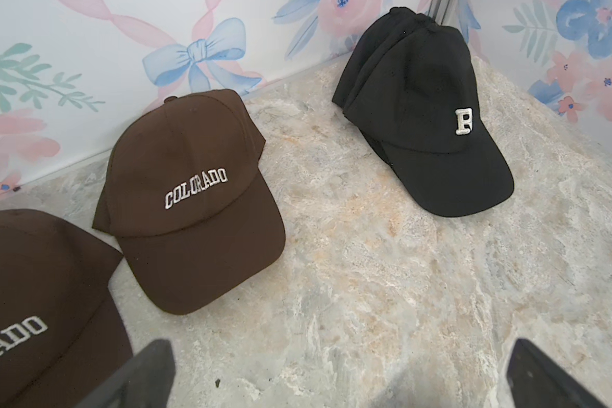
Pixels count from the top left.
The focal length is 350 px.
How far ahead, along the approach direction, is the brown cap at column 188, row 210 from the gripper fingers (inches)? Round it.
~9 in

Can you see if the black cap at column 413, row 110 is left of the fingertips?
Nope

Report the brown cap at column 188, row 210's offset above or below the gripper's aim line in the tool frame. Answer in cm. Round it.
Down 13 cm

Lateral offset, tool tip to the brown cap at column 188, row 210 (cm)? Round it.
Left 16 cm

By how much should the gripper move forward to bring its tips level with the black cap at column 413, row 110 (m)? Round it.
~0.38 m

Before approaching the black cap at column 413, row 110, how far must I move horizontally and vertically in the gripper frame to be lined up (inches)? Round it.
Right 4 in, down 3 in

